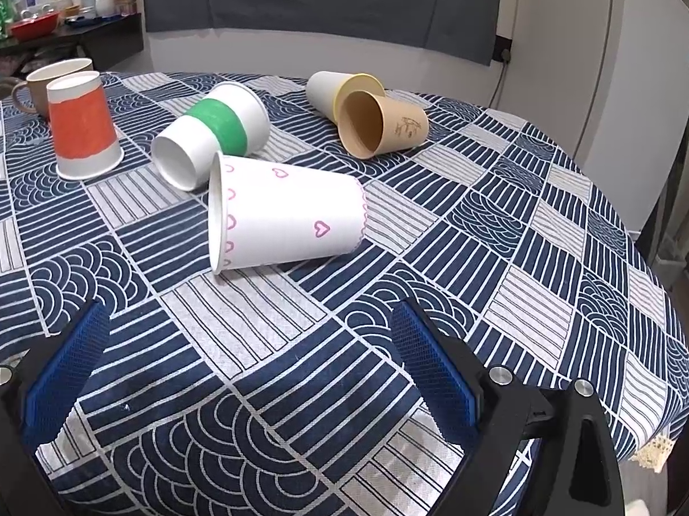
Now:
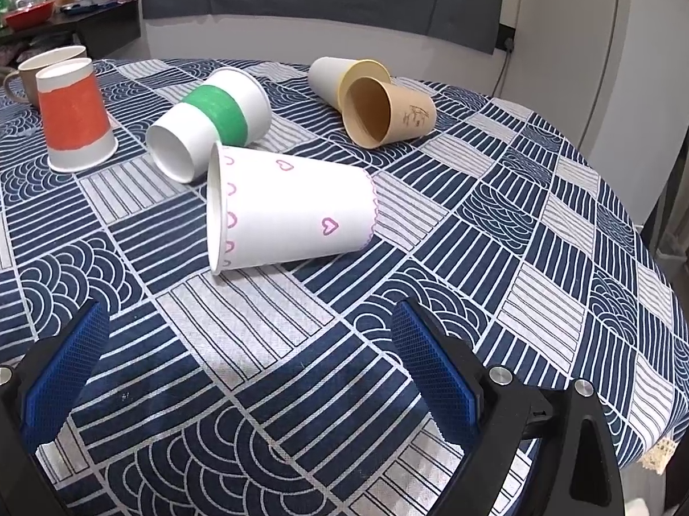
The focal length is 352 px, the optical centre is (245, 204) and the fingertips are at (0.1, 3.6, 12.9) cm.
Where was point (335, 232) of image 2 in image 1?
[326, 235]
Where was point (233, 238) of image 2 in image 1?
[232, 238]
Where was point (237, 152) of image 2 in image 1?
[236, 161]
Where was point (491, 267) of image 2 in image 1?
[478, 269]
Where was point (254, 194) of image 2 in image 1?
[252, 200]
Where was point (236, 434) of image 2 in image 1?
[234, 419]
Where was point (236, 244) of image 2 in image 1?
[235, 245]
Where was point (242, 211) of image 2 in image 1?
[241, 215]
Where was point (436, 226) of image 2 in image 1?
[426, 231]
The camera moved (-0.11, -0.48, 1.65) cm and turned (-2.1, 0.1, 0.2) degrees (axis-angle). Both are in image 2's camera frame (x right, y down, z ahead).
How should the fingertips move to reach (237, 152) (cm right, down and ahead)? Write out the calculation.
Match in image 1: (236, 161)
Lens distortion: small
Corrected for the turn = (236, 161) rotated by (2.1, -0.1, -0.2) degrees = (235, 148)
Parallax in y = 148 - 152 = -4 px, too small to triangulate
Depth by eye ≈ 17.7 cm
Right of the camera = (x - centre x) · depth / focal length = (237 - 245) · 17.7 / 352 = -0.4 cm
Down from the camera = (y - centre y) · depth / focal length = (152 - 204) · 17.7 / 352 = -2.6 cm
Offset = (right, down, depth) - fingertips = (-0.4, -2.6, 17.7) - (0.1, 3.6, 12.9) = (-0.5, -6.2, 4.8) cm
If I closed now, would that point be between the fingertips? no
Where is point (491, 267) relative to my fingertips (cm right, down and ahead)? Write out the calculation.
Match in image 1: (478, 269)
Lens distortion: too large to triangulate
Depth by eye ≈ 20.4 cm
Right of the camera ≈ 17.7 cm
Down from the camera ≈ 4.5 cm
Offset = (right, down, depth) - fingertips = (17.7, 4.5, 20.4) - (0.1, 3.6, 12.9) = (17.6, 0.9, 7.5) cm
If I closed now, would that point be between the fingertips? no
